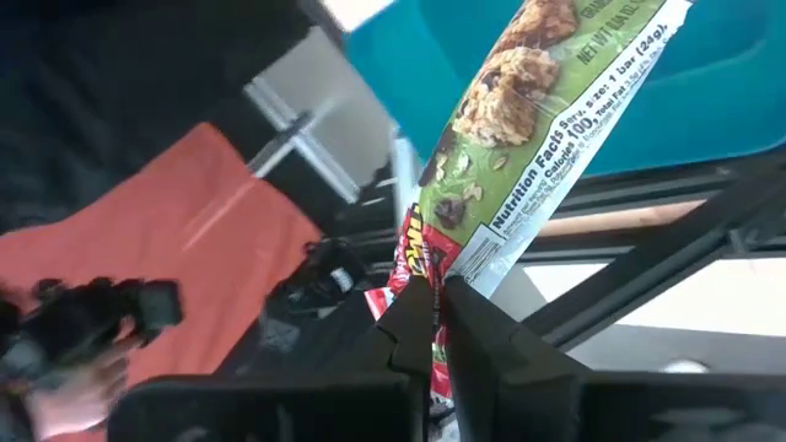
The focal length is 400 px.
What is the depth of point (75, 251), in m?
1.503
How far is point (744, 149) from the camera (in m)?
0.170
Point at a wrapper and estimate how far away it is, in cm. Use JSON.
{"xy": [569, 63], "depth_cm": 9.1}
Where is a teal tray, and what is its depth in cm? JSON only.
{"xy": [705, 112], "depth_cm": 19.0}
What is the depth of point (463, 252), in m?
0.101
